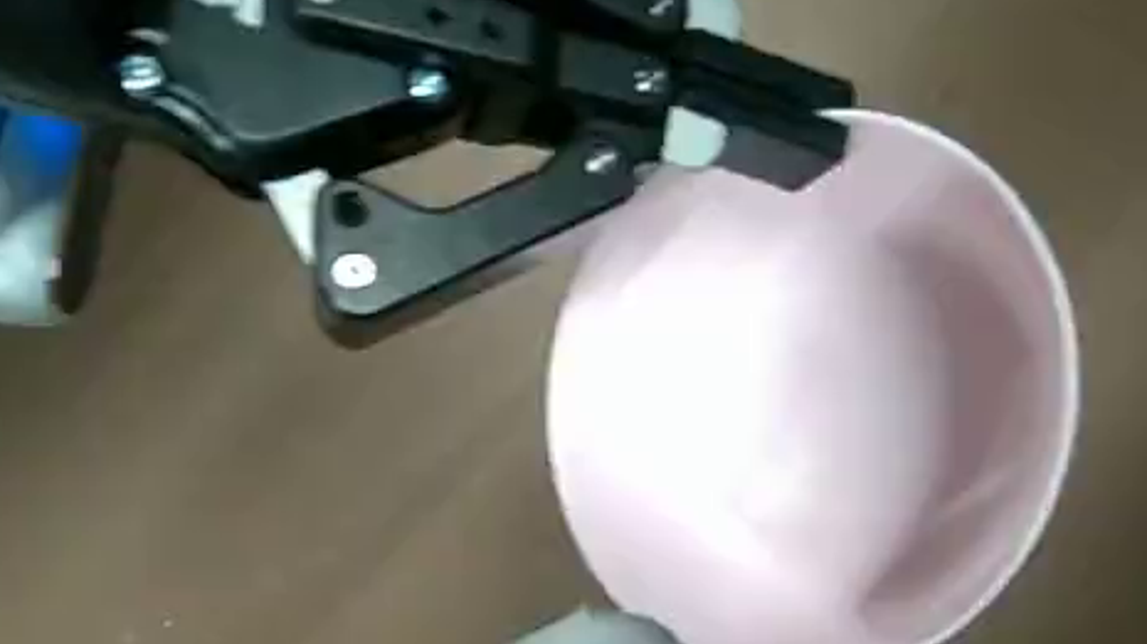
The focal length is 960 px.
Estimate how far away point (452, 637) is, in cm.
43.5
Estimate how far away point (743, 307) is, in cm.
24.2
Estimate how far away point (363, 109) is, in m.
0.15
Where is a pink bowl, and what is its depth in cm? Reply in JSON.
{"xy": [815, 396], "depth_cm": 24.4}
